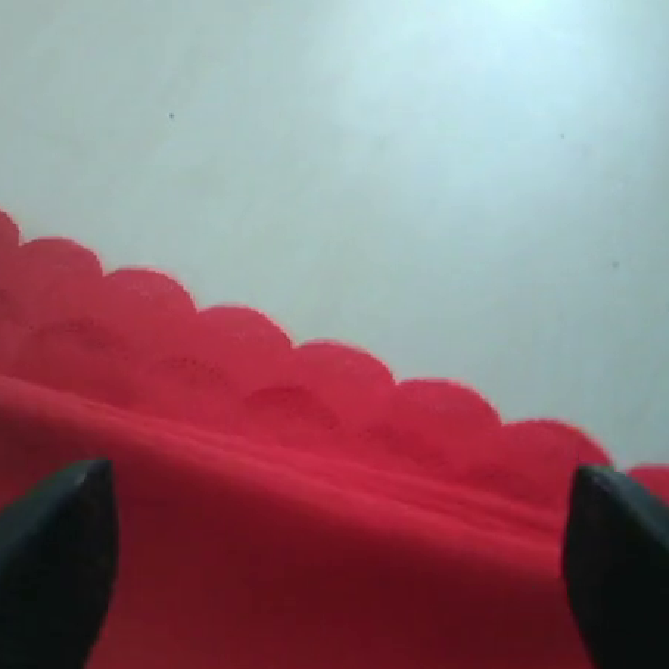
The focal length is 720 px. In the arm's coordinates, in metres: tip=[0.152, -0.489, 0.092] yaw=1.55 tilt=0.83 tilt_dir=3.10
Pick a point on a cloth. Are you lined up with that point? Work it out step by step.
Cloth: at (314, 591)
Spot straight below the gripper: (337, 592)
Offset right in the image ~ -0.007 m
Offset up in the image ~ 0.000 m
Image right, in the arm's axes = (cos(yaw), sin(yaw)) = (cos(1.55), sin(1.55)) = (0.021, 1.000)
Image up, in the arm's axes = (-sin(yaw), cos(yaw)) = (-1.000, 0.021)
Move = offset right * image right + offset up * image up = -0.007 * (0.021, 1.000) + 0.000 * (-1.000, 0.021) = (0.000, -0.007) m
Goal = tip + move = (0.152, -0.489) + (0.000, -0.007) = (0.152, -0.496) m
Distance to move = sqrt(0.000**2 + (-0.007)**2) = 0.007 m
Lined up (within 0.02 m)? 0.007 < 0.02, so yes
